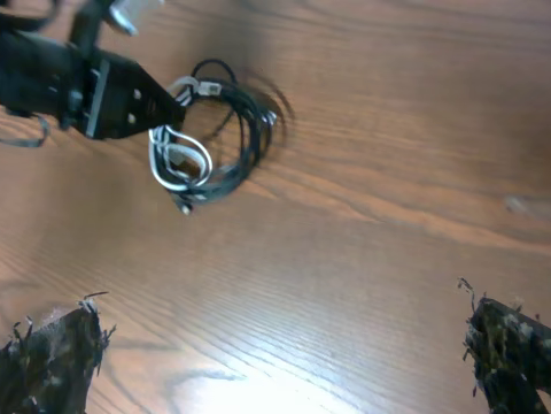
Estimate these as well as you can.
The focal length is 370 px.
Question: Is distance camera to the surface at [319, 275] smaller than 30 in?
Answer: yep

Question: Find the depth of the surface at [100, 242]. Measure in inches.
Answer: 18.1

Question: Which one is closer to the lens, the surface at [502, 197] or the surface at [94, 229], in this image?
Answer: surface at [502, 197]

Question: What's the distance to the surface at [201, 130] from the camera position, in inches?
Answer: 17.5

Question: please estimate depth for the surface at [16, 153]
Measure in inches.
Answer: 21.3

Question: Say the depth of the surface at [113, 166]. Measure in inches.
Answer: 18.8

